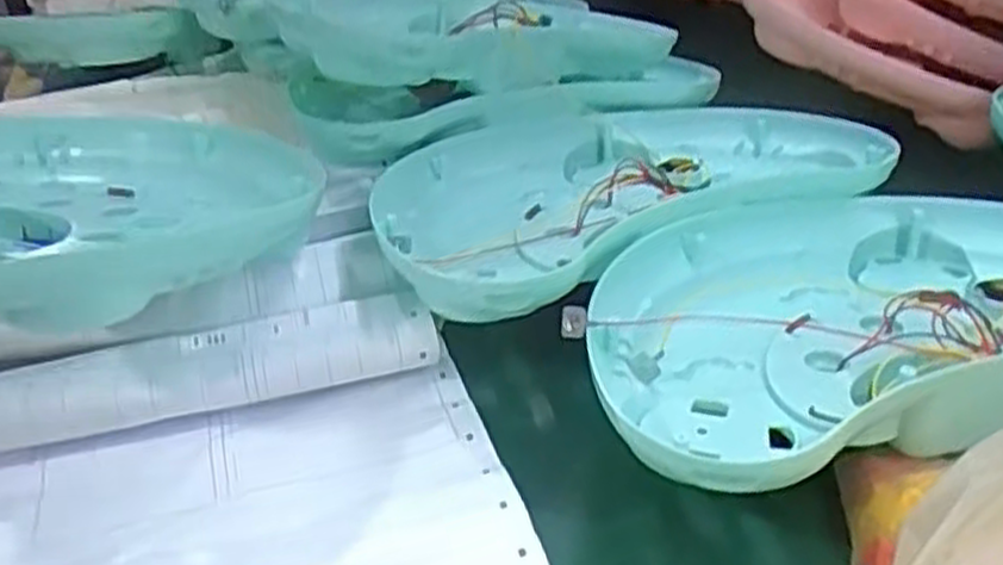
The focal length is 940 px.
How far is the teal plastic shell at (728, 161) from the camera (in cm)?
60.2
